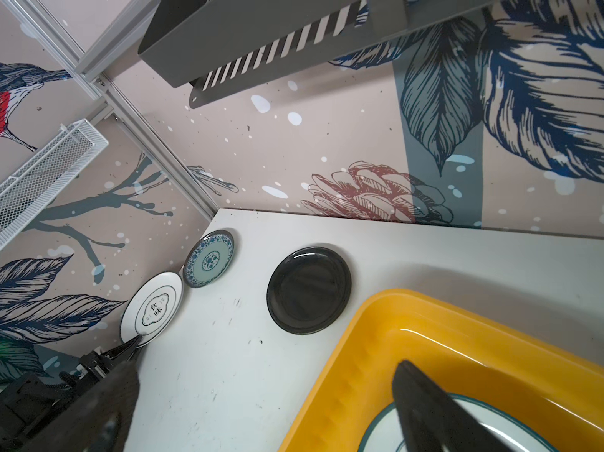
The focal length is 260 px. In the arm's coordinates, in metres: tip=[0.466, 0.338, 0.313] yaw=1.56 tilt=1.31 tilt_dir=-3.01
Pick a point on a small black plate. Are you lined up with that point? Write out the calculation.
Small black plate: pixel (309, 288)
Going straight down, the gripper lands: below the picture
Gap right in the picture ≈ -0.067 m
Gap up in the picture ≈ 0.222 m
Picture right, in the arm's axes = (cos(yaw), sin(yaw)) = (cos(1.56), sin(1.56)) = (0.011, 1.000)
Picture up, in the arm's axes = (-sin(yaw), cos(yaw)) = (-1.000, 0.011)
Move = gap right * picture right + gap up * picture up = -0.067 * (0.011, 1.000) + 0.222 * (-1.000, 0.011) = (-0.223, -0.065) m
Target = tip + move = (0.466, 0.338) + (-0.223, -0.065) = (0.243, 0.273) m
Length of the move = sqrt((-0.223)^2 + (-0.065)^2) = 0.232 m
Lined up (within 0.02 m)? 0.232 >= 0.02, so no
